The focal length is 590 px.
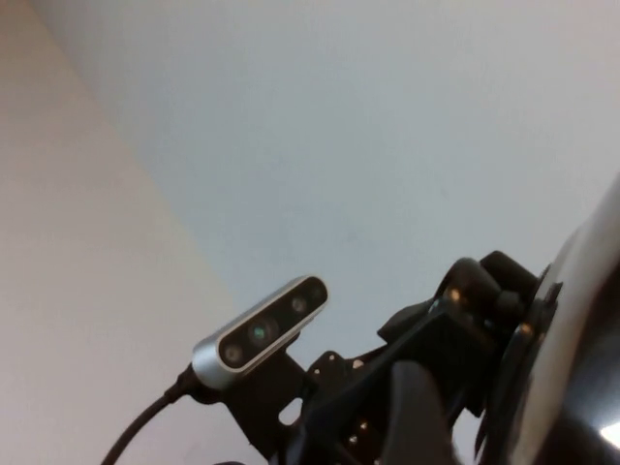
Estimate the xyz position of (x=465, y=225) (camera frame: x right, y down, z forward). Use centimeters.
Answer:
(18.2, -2.3, 68.2)

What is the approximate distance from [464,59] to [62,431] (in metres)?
0.705

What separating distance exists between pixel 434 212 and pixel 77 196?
23.20 inches

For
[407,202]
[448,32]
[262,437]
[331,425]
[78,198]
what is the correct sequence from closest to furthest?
[331,425] → [262,437] → [448,32] → [407,202] → [78,198]

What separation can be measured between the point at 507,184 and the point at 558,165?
0.057m

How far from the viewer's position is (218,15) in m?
0.795

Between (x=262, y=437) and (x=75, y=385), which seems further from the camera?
(x=75, y=385)

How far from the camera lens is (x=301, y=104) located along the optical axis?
760 mm

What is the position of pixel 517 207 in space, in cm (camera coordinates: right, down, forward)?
(22.6, -4.1, 63.8)

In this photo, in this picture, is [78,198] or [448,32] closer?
[448,32]

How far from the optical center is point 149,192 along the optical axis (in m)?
1.018

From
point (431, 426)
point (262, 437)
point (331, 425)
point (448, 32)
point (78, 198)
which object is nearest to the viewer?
point (431, 426)

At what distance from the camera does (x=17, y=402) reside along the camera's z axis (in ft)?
2.677

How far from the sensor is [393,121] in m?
0.691

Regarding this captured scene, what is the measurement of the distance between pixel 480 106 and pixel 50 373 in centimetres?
67.8

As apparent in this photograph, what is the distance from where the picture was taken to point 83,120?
101.9cm

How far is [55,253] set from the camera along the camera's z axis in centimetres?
91.5

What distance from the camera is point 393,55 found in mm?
663

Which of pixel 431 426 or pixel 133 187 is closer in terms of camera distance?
pixel 431 426

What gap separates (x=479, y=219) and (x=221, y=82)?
1.349 feet

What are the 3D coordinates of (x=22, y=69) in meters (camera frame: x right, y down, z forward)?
(-0.490, -0.303, 1.017)

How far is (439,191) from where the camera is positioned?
2.255ft

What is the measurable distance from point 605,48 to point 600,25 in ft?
0.069
